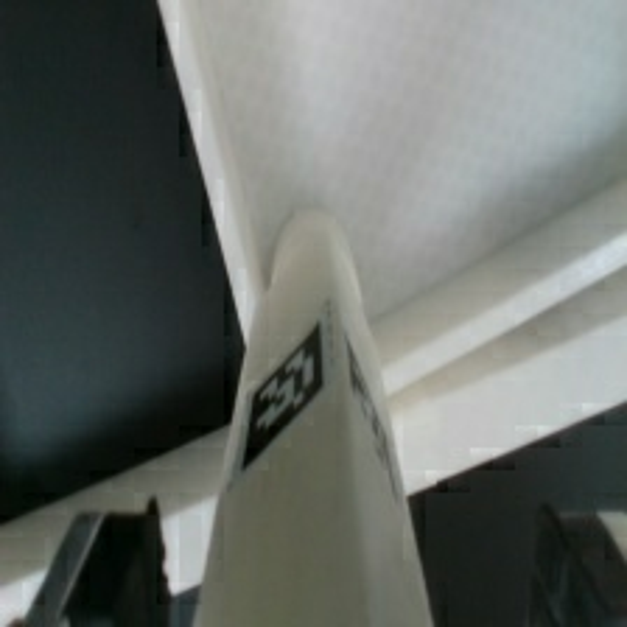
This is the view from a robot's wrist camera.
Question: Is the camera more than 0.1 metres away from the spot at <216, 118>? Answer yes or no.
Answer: Yes.

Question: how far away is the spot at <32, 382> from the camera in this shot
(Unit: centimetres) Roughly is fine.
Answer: 19

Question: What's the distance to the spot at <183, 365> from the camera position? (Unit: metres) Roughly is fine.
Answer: 0.19

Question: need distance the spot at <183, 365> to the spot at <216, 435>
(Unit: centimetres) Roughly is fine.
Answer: 2

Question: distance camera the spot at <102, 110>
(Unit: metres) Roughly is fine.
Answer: 0.17

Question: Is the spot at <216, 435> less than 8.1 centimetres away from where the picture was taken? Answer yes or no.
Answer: No.

